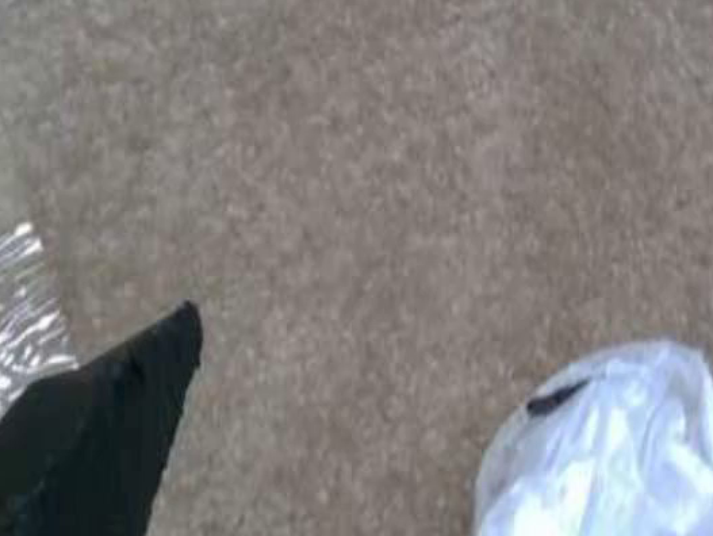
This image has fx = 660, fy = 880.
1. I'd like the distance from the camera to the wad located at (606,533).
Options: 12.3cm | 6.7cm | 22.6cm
12.3cm
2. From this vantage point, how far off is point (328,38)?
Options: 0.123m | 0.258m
0.258m
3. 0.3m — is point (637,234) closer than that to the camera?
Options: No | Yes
Yes
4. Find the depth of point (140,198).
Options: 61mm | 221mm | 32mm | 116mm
221mm
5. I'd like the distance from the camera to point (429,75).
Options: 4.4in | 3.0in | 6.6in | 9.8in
9.8in
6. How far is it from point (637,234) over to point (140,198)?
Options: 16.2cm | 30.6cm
16.2cm
